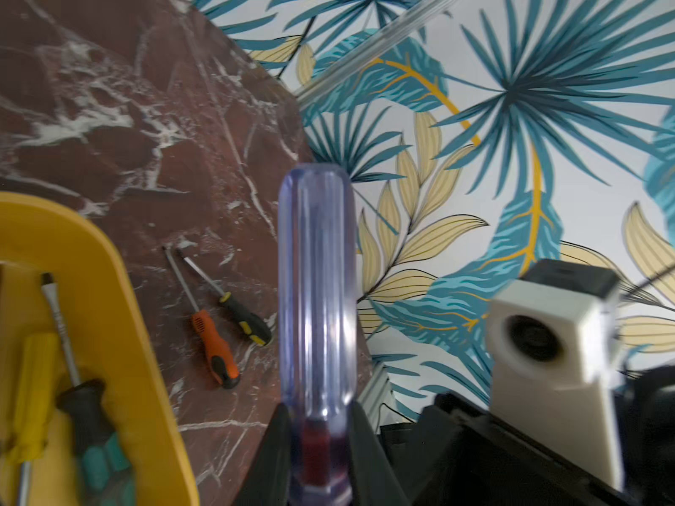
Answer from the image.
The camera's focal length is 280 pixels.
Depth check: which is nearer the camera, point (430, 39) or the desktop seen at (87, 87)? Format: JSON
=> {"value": "desktop seen at (87, 87)"}
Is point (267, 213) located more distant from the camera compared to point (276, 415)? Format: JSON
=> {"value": true}
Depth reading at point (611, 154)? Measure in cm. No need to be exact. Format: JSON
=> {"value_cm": 58}
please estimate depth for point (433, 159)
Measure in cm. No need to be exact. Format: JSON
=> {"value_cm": 70}
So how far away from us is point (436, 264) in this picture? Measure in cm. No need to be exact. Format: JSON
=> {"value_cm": 71}
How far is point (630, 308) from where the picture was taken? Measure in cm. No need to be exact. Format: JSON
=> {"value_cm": 58}
